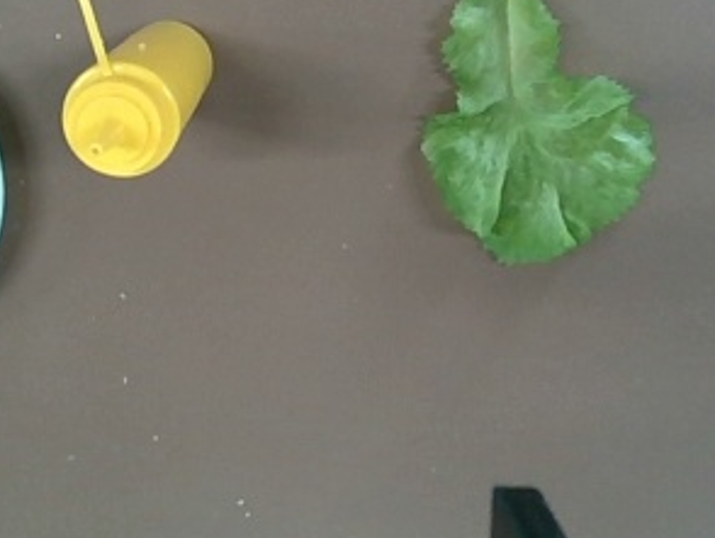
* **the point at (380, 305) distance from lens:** 0.557 metres.
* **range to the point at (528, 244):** 0.537 metres.
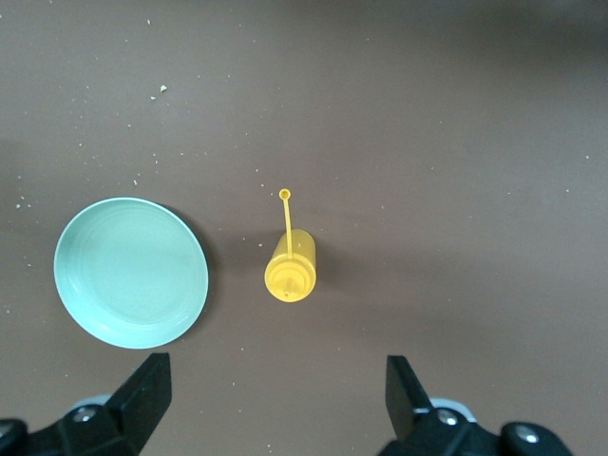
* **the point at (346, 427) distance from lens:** 0.520 metres.
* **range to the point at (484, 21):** 0.433 metres.
